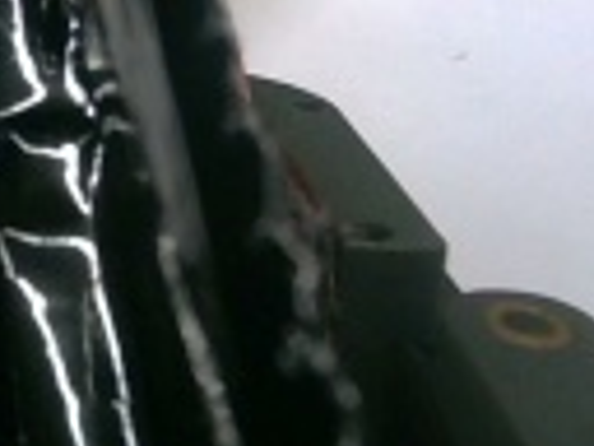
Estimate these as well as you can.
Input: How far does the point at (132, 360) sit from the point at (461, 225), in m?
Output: 0.262 m
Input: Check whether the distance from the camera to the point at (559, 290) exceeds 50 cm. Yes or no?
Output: no
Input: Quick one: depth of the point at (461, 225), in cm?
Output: 32.7 cm
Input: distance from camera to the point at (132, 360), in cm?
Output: 7.2 cm
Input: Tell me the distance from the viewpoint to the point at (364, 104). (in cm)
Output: 35.4 cm
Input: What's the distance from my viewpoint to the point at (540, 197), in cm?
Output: 33.1 cm
